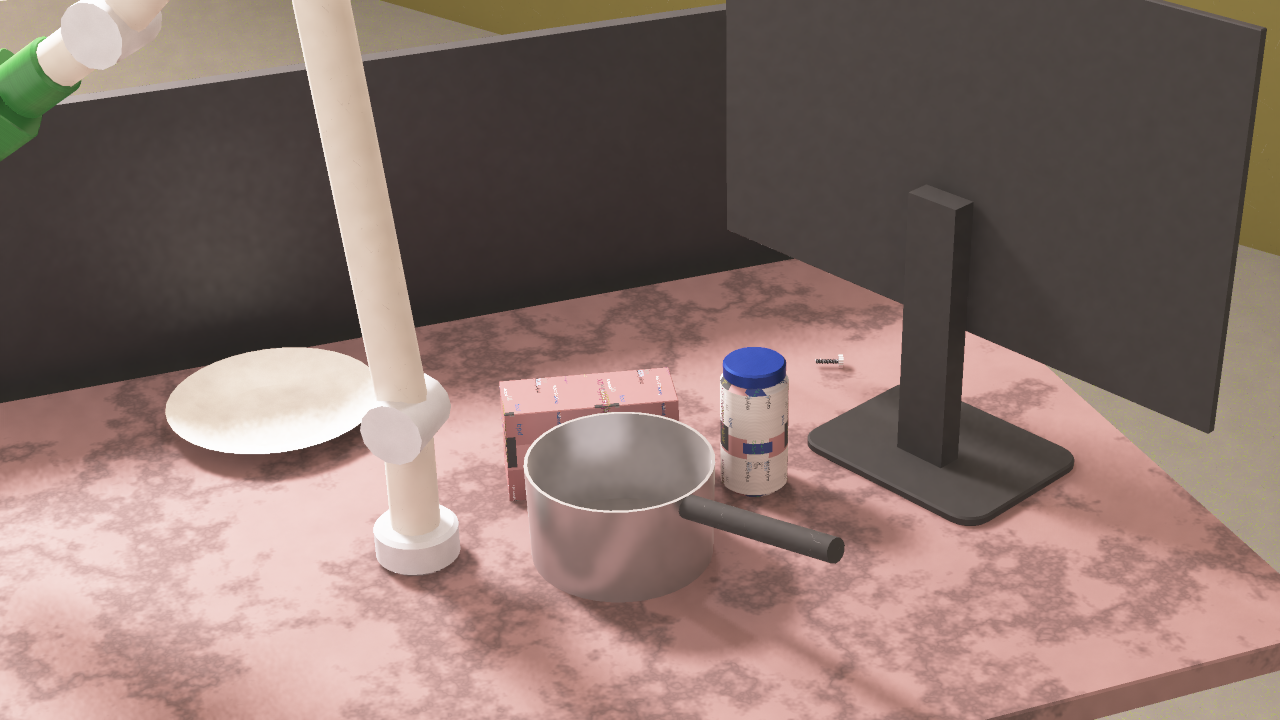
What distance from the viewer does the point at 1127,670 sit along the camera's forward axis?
1.66 m

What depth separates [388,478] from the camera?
178.0 cm

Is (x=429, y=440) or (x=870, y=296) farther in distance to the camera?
(x=870, y=296)

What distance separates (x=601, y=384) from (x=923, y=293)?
0.31 meters

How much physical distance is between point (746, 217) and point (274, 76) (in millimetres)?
506

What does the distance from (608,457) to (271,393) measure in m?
0.42

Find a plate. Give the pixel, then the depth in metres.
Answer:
(271, 400), 2.080 metres

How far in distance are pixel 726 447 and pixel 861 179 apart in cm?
28.4

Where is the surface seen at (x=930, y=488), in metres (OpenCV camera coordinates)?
(0.273, 0.121, 1.892)

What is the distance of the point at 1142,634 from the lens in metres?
1.70

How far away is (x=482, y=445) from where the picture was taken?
199.9cm

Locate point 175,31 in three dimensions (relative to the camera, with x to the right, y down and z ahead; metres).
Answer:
(-1.291, -0.913, 5.605)

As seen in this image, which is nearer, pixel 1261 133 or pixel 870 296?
pixel 870 296

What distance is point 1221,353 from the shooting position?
1.67 metres

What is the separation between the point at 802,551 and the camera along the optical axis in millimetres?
1635

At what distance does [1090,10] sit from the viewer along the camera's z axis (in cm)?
164.1

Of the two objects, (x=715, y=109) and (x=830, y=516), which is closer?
(x=830, y=516)

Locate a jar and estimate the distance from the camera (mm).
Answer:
(754, 421), 1858 mm

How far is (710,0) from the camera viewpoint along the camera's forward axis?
4974 millimetres
